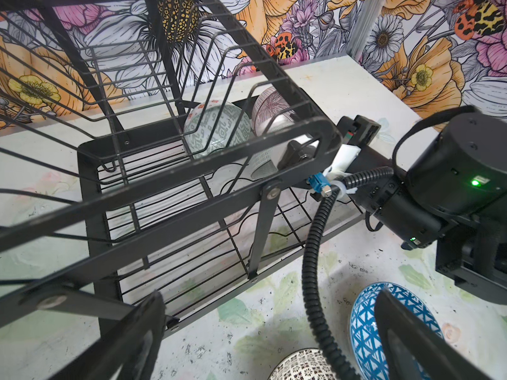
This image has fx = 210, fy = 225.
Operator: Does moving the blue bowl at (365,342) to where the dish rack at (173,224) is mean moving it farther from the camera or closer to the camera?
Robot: closer
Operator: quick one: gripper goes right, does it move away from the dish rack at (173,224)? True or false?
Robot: True.
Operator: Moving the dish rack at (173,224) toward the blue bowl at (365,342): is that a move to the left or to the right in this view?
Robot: right
